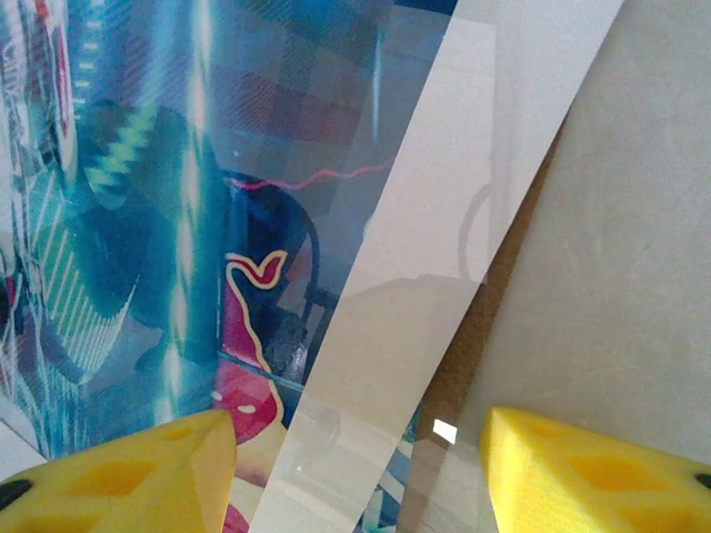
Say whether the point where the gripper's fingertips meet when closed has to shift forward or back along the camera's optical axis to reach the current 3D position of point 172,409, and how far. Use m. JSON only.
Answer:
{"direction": "forward", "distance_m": 0.032}

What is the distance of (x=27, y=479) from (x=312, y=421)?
0.186ft

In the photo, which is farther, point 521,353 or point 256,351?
point 256,351

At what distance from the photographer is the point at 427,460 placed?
0.097m

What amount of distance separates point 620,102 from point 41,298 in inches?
6.45

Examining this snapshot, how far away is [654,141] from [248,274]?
0.086m

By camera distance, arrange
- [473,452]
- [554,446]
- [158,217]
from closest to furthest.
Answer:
[554,446], [473,452], [158,217]

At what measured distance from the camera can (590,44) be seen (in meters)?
0.071

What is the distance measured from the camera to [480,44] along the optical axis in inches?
3.03

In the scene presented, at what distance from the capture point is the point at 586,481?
6.2cm

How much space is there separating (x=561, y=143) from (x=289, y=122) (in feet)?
0.178

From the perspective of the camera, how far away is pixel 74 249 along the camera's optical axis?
0.129 meters

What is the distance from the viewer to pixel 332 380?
101 mm

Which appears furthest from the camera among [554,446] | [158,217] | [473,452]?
[158,217]

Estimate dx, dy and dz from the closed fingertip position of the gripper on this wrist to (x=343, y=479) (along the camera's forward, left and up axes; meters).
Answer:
(0.012, 0.003, -0.016)

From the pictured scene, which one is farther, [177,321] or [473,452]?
[177,321]

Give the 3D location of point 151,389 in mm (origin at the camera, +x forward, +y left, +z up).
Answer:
(126, 58, -35)

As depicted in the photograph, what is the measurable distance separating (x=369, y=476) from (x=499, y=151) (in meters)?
0.077

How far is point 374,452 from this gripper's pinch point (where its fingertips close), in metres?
0.011

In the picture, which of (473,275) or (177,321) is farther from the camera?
(177,321)

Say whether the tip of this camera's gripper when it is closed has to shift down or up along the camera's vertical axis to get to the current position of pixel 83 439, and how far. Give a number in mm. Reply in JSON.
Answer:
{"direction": "down", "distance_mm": 22}

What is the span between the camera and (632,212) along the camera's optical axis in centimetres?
7.5

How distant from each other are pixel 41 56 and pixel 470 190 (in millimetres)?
123

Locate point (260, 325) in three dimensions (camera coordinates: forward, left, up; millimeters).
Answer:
(107, 22, -14)

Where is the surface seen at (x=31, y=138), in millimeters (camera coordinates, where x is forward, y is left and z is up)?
(128, 94, 38)

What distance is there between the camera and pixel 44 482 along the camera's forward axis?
0.064 metres

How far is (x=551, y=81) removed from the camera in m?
0.074
